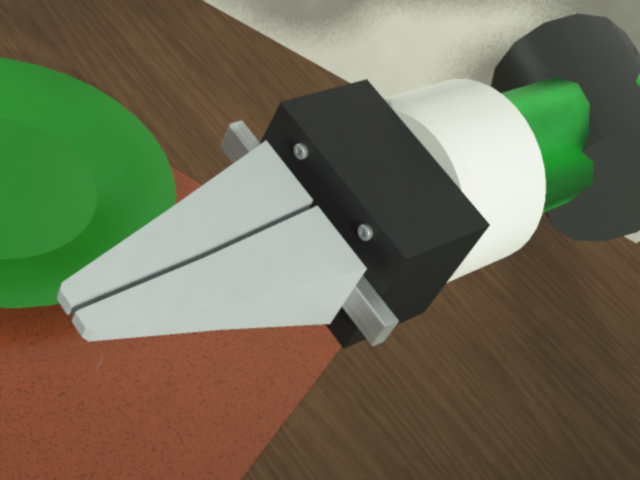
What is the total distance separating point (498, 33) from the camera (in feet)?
2.423

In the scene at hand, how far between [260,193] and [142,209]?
0.294 meters

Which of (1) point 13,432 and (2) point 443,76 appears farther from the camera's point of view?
(2) point 443,76

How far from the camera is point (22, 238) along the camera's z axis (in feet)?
2.027

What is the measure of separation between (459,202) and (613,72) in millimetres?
110

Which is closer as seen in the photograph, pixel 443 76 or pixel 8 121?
pixel 8 121

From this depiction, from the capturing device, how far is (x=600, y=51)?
1.504 ft

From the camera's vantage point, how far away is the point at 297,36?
807mm

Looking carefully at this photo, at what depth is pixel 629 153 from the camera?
1.445 ft

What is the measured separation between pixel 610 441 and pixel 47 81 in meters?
0.375

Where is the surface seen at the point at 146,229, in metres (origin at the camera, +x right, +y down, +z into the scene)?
(-0.050, -0.003, 0.345)

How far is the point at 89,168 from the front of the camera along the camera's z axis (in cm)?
66.9

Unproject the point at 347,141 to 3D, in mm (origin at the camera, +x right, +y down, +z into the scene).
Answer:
(9, -31, 375)

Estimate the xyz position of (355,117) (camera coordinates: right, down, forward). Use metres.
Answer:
(0.011, -0.039, 0.384)

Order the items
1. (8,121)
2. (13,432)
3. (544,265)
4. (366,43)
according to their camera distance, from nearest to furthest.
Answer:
1. (13,432)
2. (8,121)
3. (544,265)
4. (366,43)

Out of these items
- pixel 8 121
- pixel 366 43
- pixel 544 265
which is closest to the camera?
pixel 8 121

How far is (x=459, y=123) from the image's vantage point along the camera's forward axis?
0.388 metres

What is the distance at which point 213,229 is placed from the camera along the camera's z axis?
35.2 cm

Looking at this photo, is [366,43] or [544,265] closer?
[544,265]

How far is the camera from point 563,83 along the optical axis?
1.473 feet

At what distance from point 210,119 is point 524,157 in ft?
1.209

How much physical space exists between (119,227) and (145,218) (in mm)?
15

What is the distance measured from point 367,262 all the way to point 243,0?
0.481m
